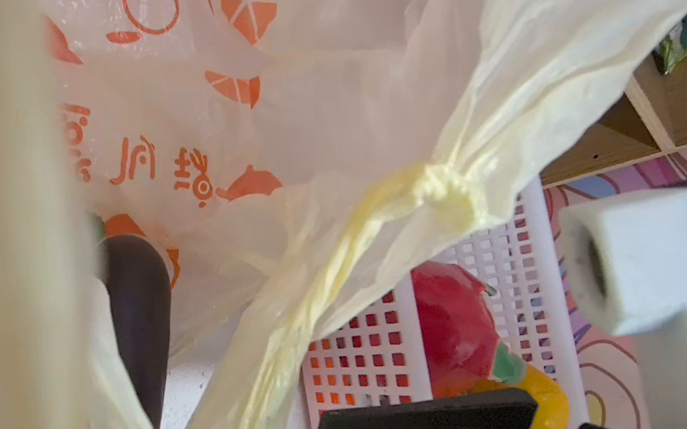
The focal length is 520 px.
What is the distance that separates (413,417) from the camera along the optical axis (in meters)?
0.202

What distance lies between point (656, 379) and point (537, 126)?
0.070 meters

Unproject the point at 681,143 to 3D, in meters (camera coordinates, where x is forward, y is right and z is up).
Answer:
(0.685, 0.336, 0.061)

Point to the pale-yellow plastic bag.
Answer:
[332,31]

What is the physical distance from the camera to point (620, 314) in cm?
14.1

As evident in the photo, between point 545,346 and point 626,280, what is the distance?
364 mm

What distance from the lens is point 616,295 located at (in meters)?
0.141

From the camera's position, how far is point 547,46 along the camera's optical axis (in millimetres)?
135

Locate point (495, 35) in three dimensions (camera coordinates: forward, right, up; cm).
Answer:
(12.9, 2.9, 3.4)

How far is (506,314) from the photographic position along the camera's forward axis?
0.495 meters

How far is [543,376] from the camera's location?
0.438 meters

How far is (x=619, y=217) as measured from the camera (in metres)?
0.140

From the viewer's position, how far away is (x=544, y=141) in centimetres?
14.1
